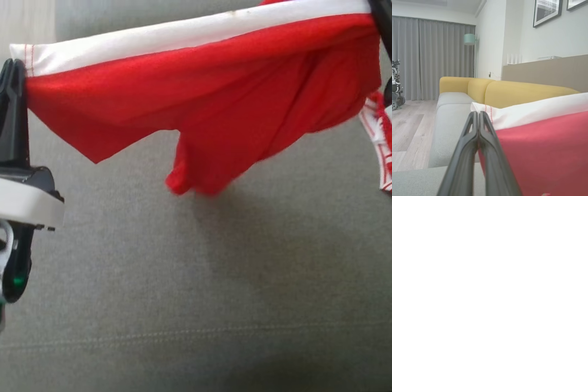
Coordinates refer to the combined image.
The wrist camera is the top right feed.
Need depth of pixel <408, 59> from the camera.
[A] 3.13 m
[B] 1.46 m
A

What is the depth value of pixel <469, 26>?
[A] 3.54 m
[B] 2.19 m
[C] 9.25 m
[D] 5.72 m
A

How far back from the lens is pixel <440, 81>?
[A] 1.47 m
[B] 2.75 m
[C] 0.79 m
B

In this picture, how far from the camera is pixel <506, 14>?
[A] 4.85 m
[B] 3.02 m
[C] 1.17 m
[D] 1.88 m
D

